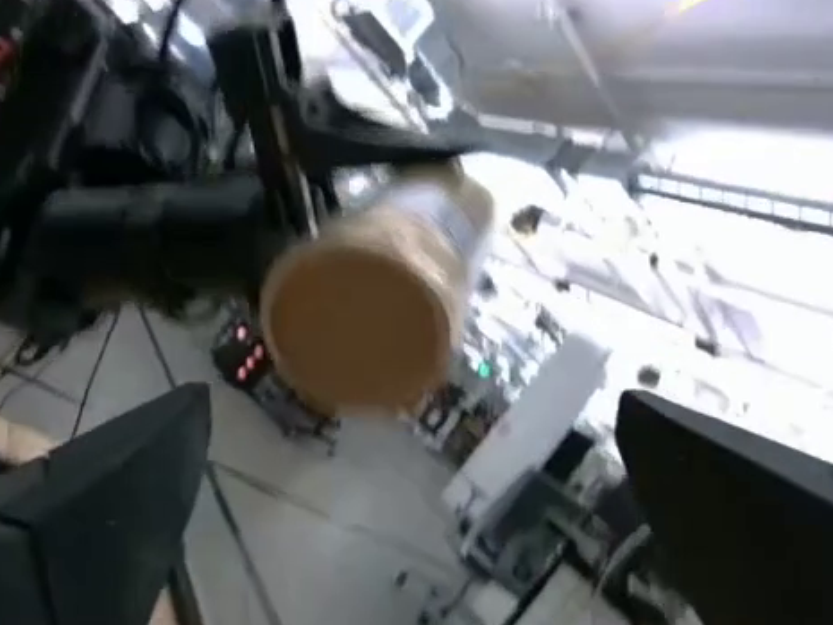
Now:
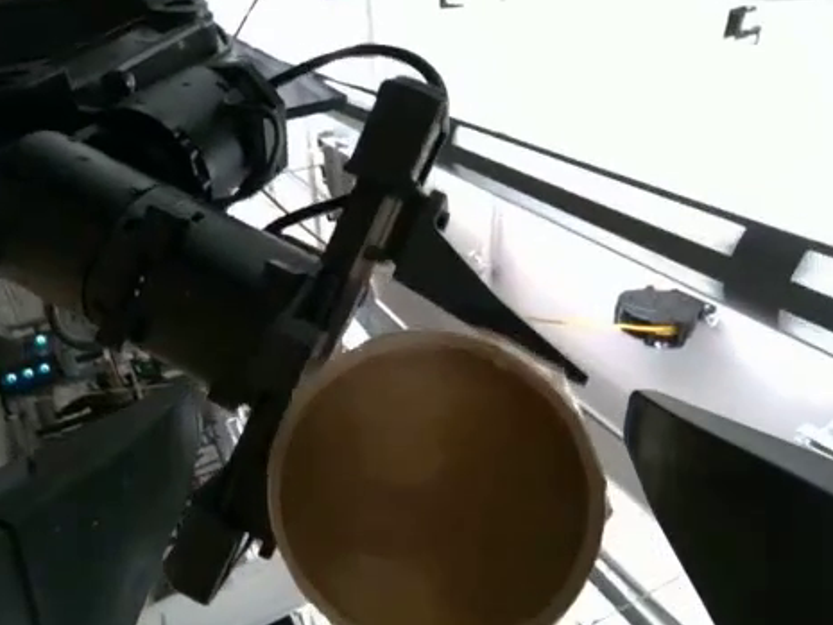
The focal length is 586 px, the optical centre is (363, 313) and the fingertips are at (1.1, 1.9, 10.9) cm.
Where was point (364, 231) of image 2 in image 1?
[276, 145]
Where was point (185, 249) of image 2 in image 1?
[171, 227]
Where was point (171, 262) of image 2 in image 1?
[170, 242]
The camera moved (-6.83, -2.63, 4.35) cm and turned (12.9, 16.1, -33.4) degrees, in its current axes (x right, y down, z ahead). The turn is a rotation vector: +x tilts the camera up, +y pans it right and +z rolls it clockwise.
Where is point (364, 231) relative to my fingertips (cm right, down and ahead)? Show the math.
Match in image 1: (276, 145)
Lens distortion: small
With the camera's turn undone = (276, 145) rotated by (-12.9, -16.1, 33.4) degrees = (188, 202)
Disparity in x = 188 - 364 = -176 px
Pixels from centre = 188 - 363 = -175 px
Depth = (focal length * move right - pixels from centre * move ahead) / disparity = (586 * (-6.83) - (-175) * 4.35) / (-176) = (-4002.38 - (-761.25)) / (-176) = -3241.13 / (-176) = 18.4 cm
Right of the camera = (x - centre x) * depth / focal length = (364 - 363) * 18.4 / 586 = 0.0 cm
Down from the camera = (y - centre y) * depth / focal length = (231 - 313) * 18.4 / 586 = -2.6 cm
Offset = (right, down, depth) - fingertips = (0.0, -2.6, 18.4) - (1.1, 1.9, 10.9) = (-1.1, -4.5, 7.5) cm
If I closed now, would that point be between the fingertips? no
